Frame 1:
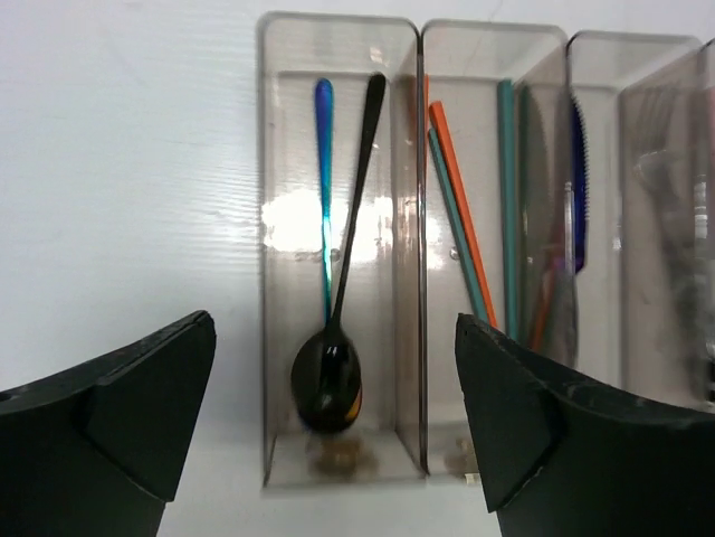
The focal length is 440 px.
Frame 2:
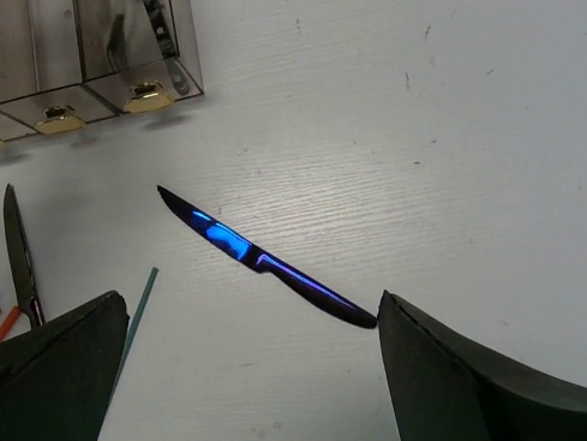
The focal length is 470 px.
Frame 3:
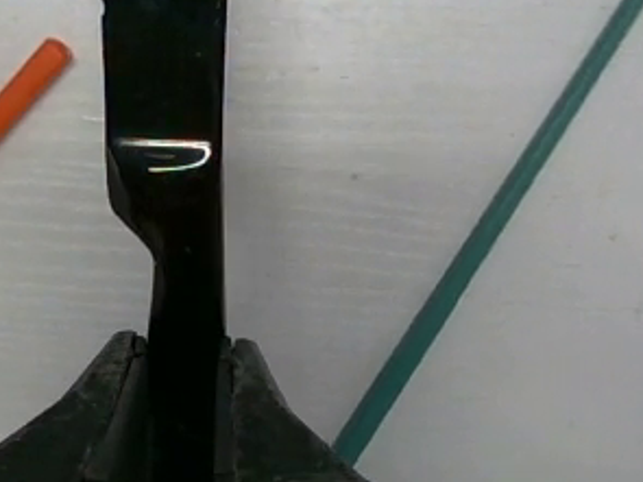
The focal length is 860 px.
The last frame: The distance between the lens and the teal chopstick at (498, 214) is two hundred twelve millimetres.
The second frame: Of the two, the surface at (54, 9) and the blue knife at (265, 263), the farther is the surface at (54, 9).
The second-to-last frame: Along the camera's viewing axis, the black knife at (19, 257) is four hundred twelve millimetres out.
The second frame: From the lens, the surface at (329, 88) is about four hundred millimetres away.
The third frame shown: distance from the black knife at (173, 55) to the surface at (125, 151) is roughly seventeen millimetres
